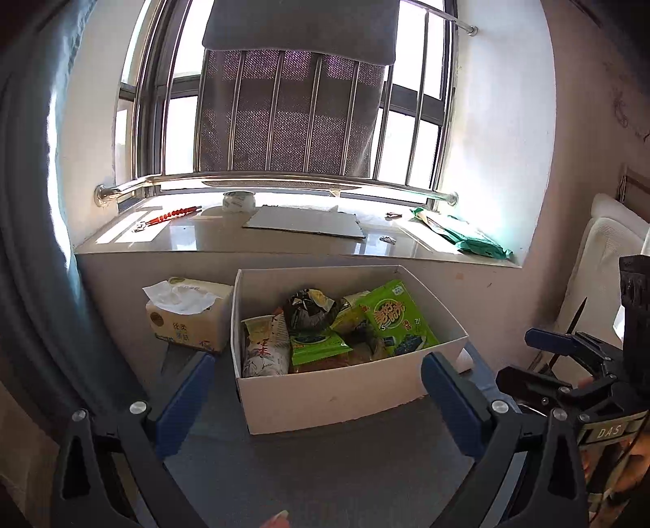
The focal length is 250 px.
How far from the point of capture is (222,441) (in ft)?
0.783

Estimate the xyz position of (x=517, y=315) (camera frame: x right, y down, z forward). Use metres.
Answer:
(0.702, 0.122, 0.679)

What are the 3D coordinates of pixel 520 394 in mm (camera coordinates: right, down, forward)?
(121, 68, 103)

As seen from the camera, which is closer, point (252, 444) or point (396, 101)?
point (252, 444)

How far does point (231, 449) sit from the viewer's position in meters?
0.233

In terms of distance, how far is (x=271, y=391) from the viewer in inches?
8.45

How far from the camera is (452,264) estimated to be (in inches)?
20.35

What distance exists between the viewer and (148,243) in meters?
0.418

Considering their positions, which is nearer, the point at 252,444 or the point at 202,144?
the point at 252,444

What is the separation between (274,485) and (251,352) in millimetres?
170

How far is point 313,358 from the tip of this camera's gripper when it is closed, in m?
0.188

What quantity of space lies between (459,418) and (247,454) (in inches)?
10.17

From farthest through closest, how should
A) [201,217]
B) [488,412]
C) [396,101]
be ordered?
[396,101] > [201,217] > [488,412]

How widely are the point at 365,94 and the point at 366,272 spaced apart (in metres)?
0.665

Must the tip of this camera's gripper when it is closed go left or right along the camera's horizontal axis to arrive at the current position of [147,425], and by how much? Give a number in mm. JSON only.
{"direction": "left", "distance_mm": 55}

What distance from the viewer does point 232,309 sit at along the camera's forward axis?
0.916ft

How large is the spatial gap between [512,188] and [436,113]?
0.446 metres

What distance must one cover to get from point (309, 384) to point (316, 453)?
0.359ft

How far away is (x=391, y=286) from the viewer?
1.187 ft

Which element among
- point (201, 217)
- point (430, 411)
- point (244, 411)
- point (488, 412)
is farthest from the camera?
point (201, 217)

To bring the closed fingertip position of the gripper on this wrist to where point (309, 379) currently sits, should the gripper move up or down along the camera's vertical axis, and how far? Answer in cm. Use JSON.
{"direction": "down", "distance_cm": 5.6}

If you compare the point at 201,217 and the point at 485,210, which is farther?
the point at 485,210

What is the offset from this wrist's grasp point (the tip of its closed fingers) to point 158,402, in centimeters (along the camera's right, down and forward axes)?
(-5.6, 0.7, -6.4)

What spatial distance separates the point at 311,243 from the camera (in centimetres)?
49.4

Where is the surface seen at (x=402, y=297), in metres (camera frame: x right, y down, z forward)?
(0.118, 0.024, 0.345)

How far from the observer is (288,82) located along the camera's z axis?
24.19 inches

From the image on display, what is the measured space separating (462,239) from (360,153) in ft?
1.501
